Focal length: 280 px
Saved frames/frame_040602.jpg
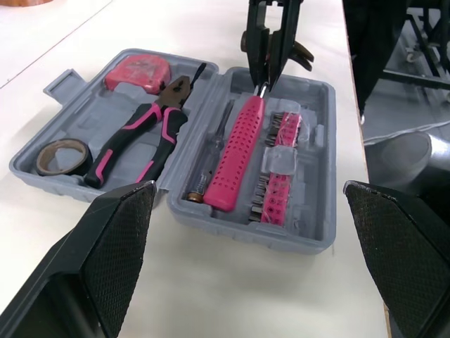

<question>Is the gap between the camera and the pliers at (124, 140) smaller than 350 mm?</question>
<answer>yes</answer>
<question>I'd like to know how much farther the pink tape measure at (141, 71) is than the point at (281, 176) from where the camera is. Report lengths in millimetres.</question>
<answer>Just about 76 mm.</answer>
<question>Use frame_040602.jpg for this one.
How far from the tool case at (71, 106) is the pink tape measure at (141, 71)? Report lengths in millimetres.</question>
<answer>Estimated: 80 mm.</answer>
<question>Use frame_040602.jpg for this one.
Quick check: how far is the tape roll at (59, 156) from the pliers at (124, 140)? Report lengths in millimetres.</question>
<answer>About 54 mm, straight-line.</answer>
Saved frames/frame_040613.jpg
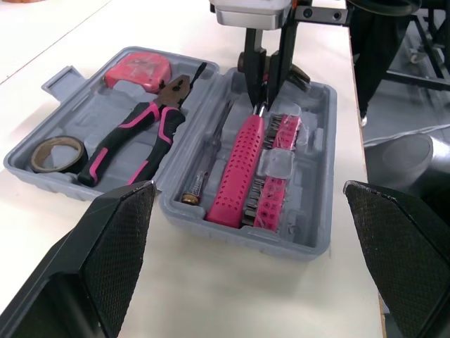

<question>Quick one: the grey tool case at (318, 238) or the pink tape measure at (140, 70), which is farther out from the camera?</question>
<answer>My answer is the pink tape measure.</answer>
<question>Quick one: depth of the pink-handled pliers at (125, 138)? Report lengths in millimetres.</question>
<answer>Its depth is about 242 mm.</answer>
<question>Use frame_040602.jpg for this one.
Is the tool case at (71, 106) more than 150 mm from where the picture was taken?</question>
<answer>yes</answer>
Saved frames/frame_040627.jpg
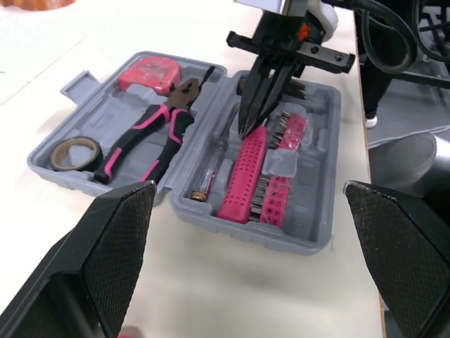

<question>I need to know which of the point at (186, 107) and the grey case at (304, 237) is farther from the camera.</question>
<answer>I think the point at (186, 107).</answer>
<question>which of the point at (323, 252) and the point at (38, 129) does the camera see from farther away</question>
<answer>the point at (38, 129)</answer>
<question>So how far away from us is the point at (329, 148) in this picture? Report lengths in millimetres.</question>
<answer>Depth: 253 mm.</answer>
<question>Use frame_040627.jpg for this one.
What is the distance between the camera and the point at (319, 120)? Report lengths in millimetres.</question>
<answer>Roughly 287 mm from the viewpoint.</answer>
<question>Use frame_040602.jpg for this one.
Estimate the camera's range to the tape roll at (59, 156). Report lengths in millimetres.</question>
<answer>It's 231 mm away.</answer>
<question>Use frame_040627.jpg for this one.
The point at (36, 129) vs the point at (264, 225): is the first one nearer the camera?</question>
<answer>no</answer>
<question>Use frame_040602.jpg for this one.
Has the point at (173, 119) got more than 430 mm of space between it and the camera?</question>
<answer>no</answer>
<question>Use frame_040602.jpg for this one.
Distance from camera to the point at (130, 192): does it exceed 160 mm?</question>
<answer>no</answer>
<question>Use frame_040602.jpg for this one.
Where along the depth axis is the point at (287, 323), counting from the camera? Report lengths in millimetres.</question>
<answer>Close to 169 mm.</answer>
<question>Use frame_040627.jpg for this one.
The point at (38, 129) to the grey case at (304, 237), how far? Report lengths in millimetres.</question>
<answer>Estimated: 269 mm.</answer>
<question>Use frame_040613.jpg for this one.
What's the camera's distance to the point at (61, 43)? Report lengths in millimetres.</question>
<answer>Approximately 361 mm.</answer>
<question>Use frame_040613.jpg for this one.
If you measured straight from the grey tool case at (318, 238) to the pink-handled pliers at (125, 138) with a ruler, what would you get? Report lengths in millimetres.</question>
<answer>~174 mm</answer>
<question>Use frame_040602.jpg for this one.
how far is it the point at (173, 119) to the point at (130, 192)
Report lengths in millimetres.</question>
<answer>Approximately 184 mm.</answer>
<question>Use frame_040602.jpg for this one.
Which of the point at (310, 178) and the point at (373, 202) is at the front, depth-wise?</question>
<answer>The point at (373, 202) is the nearer one.</answer>
